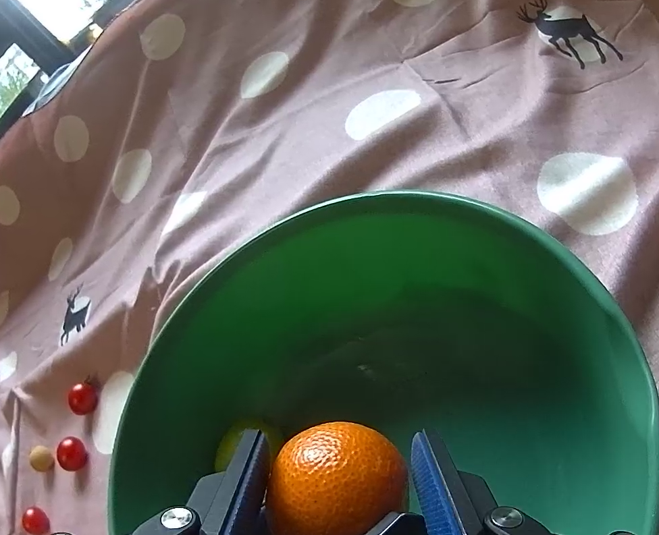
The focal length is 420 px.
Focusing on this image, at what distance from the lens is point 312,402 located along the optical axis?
20.5cm

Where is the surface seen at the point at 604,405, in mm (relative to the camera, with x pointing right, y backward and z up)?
(86, -104, -40)

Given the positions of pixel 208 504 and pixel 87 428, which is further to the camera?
pixel 87 428

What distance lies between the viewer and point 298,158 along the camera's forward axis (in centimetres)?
34.9

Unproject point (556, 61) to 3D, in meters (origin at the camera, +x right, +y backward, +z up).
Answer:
(0.181, -0.277, 0.178)

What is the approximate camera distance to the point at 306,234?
18.1 centimetres

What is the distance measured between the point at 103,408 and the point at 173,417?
177 mm

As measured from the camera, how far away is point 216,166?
0.39 metres

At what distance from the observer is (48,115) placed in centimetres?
48.9

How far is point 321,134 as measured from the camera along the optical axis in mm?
353

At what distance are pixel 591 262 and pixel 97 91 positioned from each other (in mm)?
602

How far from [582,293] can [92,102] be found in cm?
61.3

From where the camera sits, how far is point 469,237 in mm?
148

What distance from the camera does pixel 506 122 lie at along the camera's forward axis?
0.26 meters

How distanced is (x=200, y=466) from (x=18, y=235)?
611mm

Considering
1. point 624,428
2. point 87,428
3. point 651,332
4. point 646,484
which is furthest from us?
point 87,428

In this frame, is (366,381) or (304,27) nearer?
(366,381)
